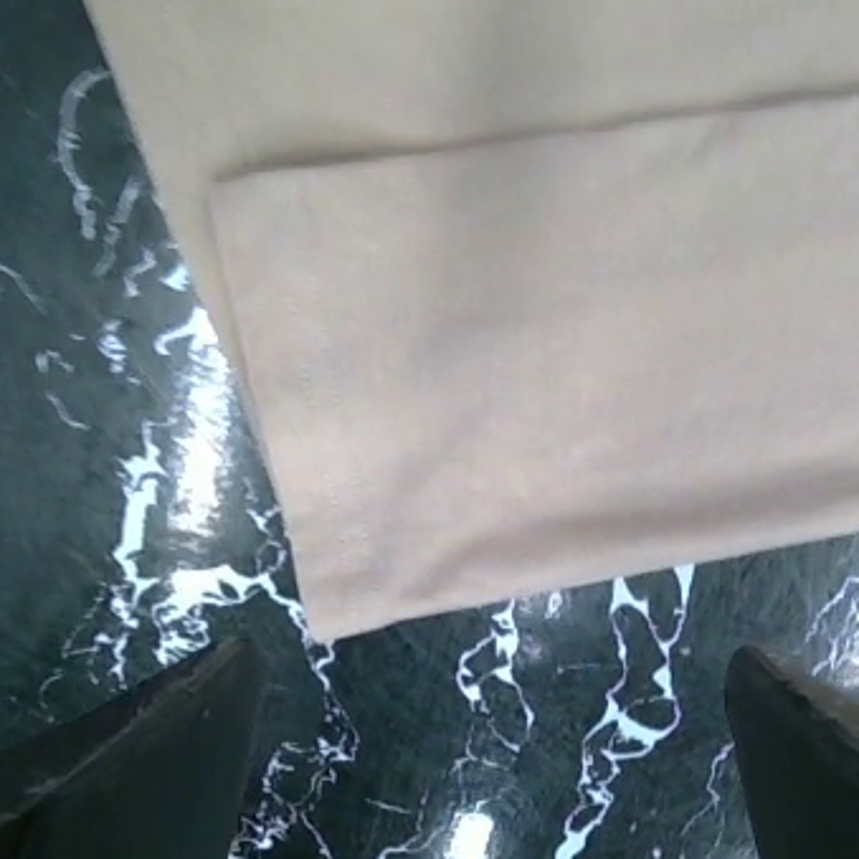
How far do the fingertips need to slide left or right to match up with the tan cloth @ (791, 310) (millimeters)? Answer in JSON. Count left as positive.
=> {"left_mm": -78}
If we only count the gripper's forward direction, how far is the tan cloth @ (791, 310) from the fingertips (millimeters)? Answer in JSON.
=> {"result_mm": 138}
